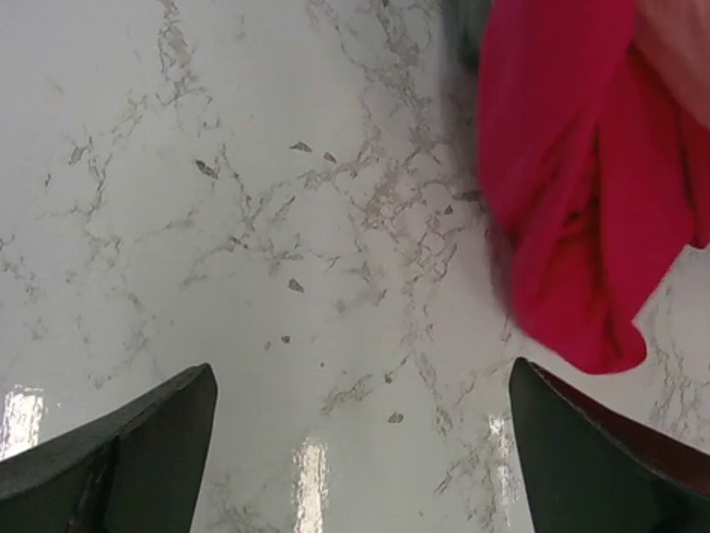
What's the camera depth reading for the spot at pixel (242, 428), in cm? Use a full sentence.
The spot at pixel (242, 428) lies at roughly 33.2 cm from the camera.
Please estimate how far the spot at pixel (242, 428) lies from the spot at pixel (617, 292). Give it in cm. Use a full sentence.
The spot at pixel (242, 428) and the spot at pixel (617, 292) sit about 26.0 cm from each other.
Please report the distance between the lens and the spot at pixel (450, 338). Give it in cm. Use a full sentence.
The depth of the spot at pixel (450, 338) is 39.6 cm.
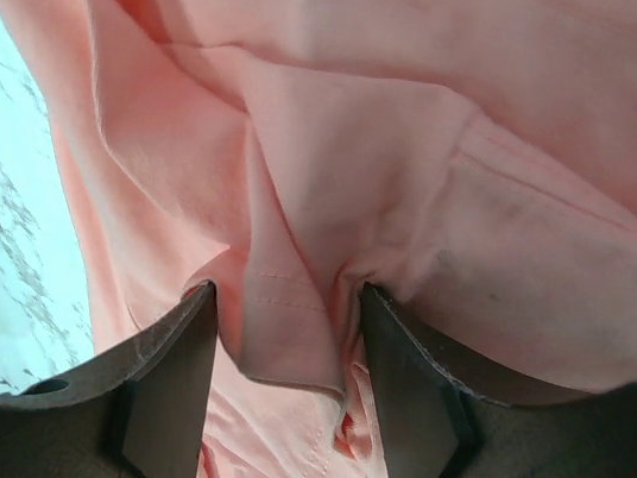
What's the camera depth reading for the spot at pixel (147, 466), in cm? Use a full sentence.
The spot at pixel (147, 466) lies at roughly 7.9 cm from the camera.
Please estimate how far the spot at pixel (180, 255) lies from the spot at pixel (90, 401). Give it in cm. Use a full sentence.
The spot at pixel (180, 255) and the spot at pixel (90, 401) sit about 11.9 cm from each other.
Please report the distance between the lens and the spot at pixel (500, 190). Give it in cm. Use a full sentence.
The depth of the spot at pixel (500, 190) is 11.1 cm.
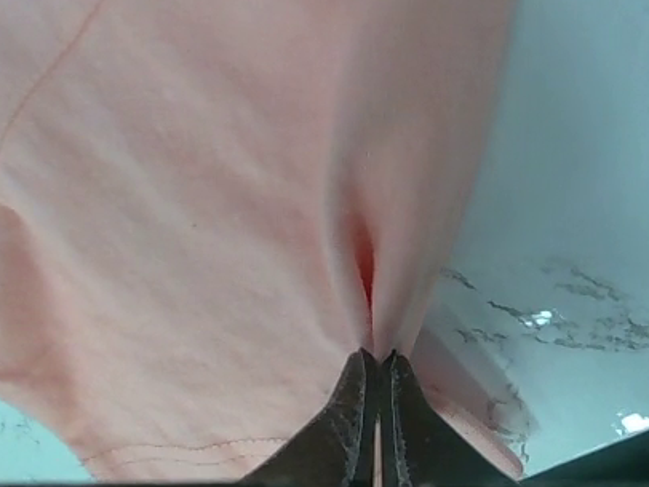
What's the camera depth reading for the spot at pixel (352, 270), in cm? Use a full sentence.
The spot at pixel (352, 270) lies at roughly 14.8 cm from the camera.
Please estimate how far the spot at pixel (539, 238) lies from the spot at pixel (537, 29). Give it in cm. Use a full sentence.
The spot at pixel (539, 238) and the spot at pixel (537, 29) sit about 4.3 cm from each other.
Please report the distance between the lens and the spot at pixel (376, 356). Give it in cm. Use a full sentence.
The depth of the spot at pixel (376, 356) is 15.1 cm.
